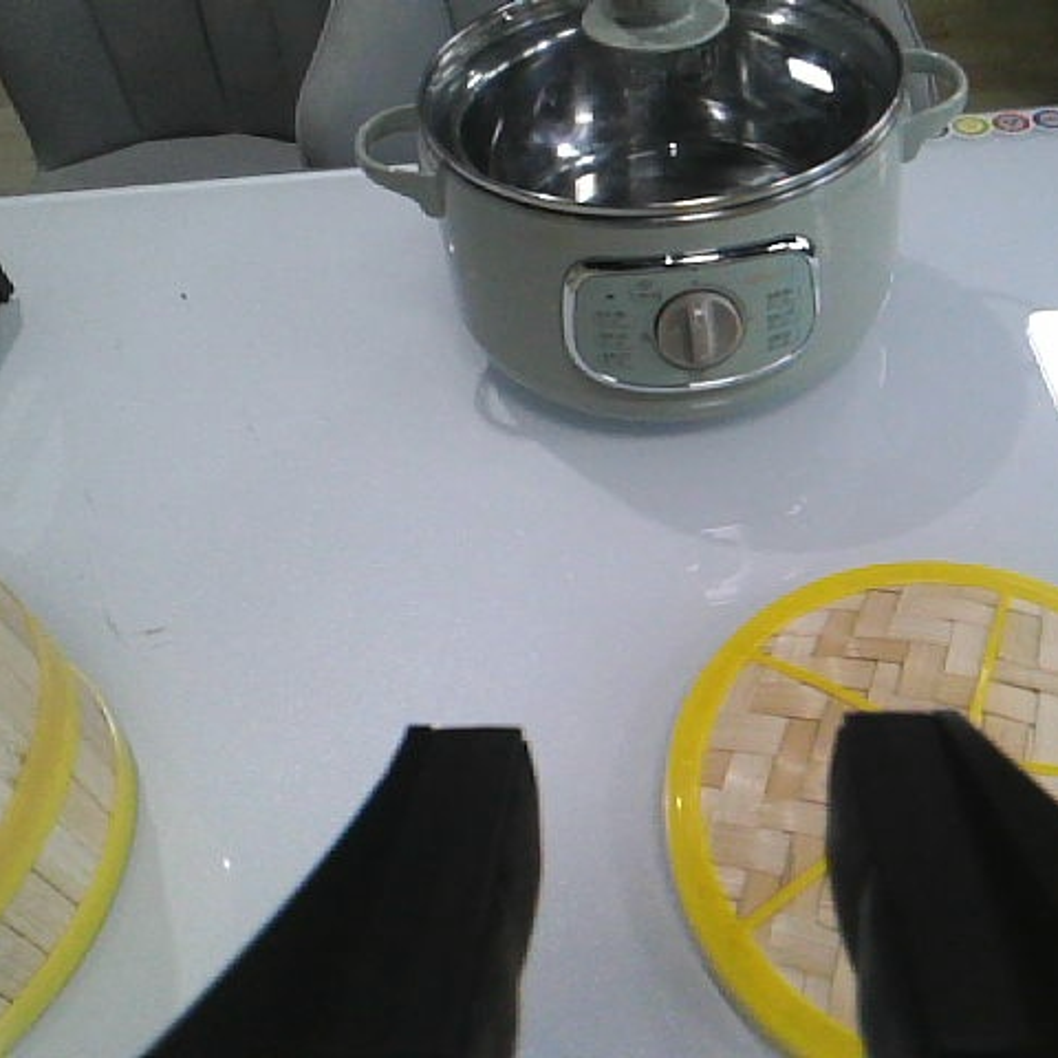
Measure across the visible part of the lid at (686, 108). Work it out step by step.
True span ≈ 22.8 cm
Edges: (422, 108), (898, 108)
Span in the image = 898 - 422 = 476 px
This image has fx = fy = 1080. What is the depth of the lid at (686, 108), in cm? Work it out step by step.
Depth = focal length * true span / span in the image = 1080 * 22.8 / 476 = 51.7 cm
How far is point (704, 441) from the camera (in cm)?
57.1
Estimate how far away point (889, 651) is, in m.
0.443
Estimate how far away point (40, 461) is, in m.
0.589
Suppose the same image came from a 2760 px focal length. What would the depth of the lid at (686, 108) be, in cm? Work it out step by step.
Depth = focal length * true span / span in the image = 2760 * 22.8 / 476 = 132.2 cm
